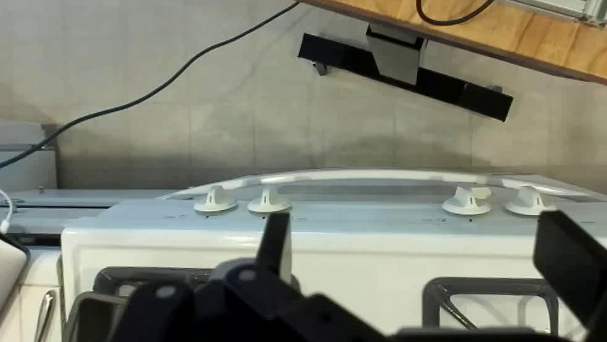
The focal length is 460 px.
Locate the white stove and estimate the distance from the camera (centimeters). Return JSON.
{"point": [364, 282], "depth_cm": 52.5}
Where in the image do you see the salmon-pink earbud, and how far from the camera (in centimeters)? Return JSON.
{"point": null, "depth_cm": null}
